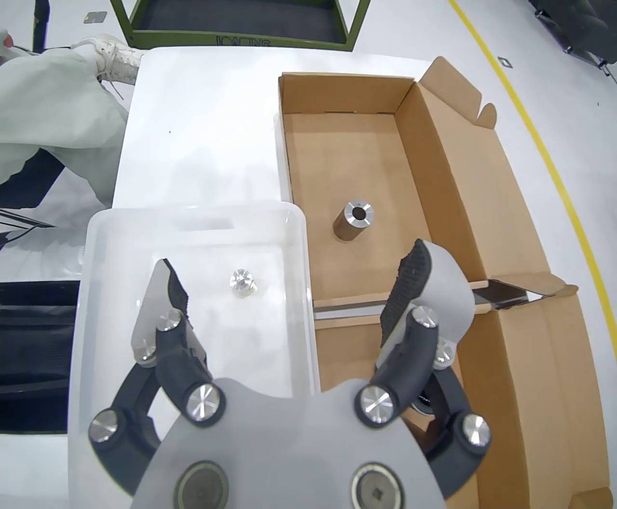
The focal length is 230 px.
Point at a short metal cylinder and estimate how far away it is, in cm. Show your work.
Pixel: (354, 218)
Edges: (336, 236), (369, 204)
Apparent span = √((369 − 336)² + (236 − 204)²) = 46 px
Actual span ≈ 6.1 cm
Distance from the camera = focal length × actual span ÷ apparent span = 230 × 6.1 ÷ 46 = 30.5 cm
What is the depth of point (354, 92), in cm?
35.3
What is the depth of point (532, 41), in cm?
193.5
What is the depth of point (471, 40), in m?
1.642
